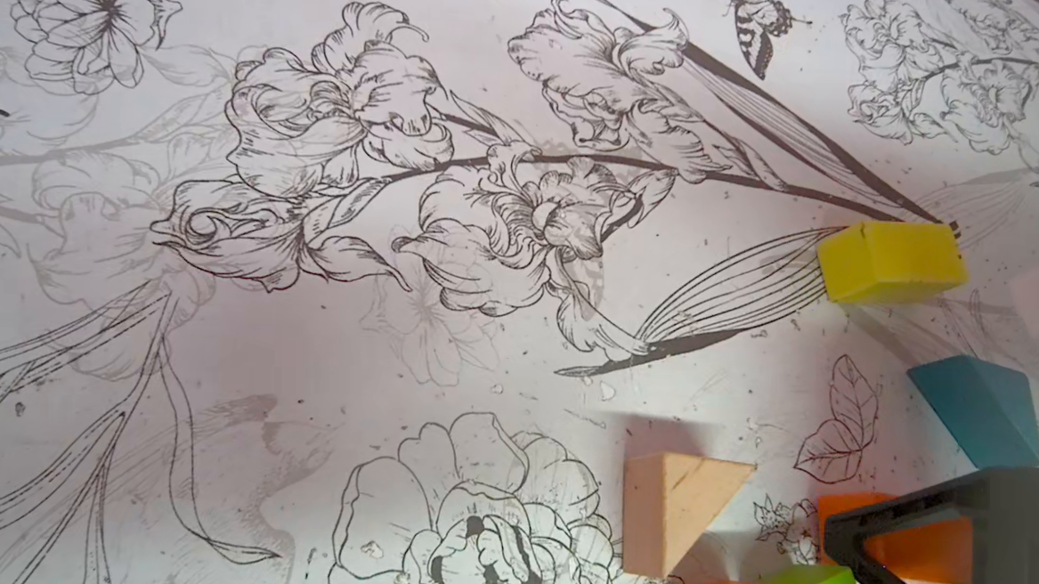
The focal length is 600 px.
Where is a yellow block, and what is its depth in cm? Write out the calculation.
Location: (890, 262)
Opposite edges: (820, 263), (963, 263)
Apparent span = 963 - 820 = 143 px
Real span ≈ 6.8 cm
Distance = focal length × real span / apparent span = 600 × 6.8 / 143 = 28.5 cm
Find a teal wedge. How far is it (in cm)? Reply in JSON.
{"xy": [981, 411], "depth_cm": 28.7}
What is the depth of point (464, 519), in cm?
21.8
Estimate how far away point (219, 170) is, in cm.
22.8
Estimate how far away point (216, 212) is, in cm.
22.3
